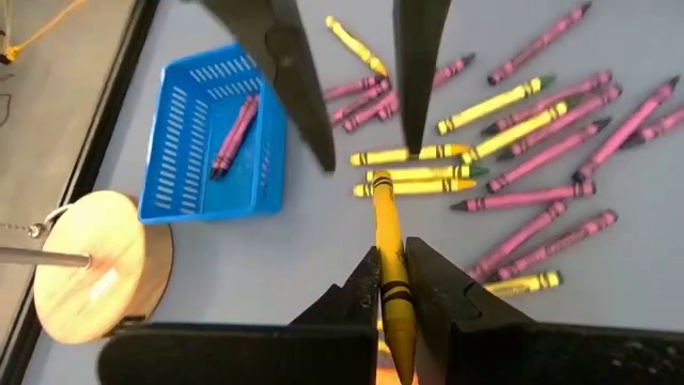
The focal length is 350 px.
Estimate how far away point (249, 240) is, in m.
0.304
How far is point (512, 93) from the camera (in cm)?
25.4
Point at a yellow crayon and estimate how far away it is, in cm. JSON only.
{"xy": [528, 89], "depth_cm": 25.2}
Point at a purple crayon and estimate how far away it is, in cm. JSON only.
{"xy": [664, 92], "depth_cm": 22.2}
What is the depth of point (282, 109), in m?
0.312
